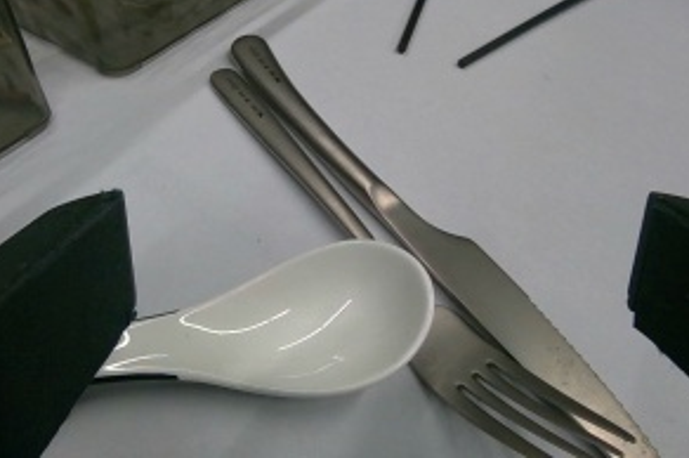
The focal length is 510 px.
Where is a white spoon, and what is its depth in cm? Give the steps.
Pixel: (319, 326)
Endpoints: (246, 285), (290, 394)
Apparent size = √((290 - 246)² + (394 - 285)²) = 118 px
True size ≈ 3.3 cm
Depth = focal length × true size / apparent size = 510 × 3.3 / 118 = 14.3 cm
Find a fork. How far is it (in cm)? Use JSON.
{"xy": [473, 374], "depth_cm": 14.2}
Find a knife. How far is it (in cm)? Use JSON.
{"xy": [466, 272], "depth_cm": 16.5}
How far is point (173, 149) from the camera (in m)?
0.194
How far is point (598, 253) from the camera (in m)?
0.180
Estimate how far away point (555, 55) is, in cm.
26.4
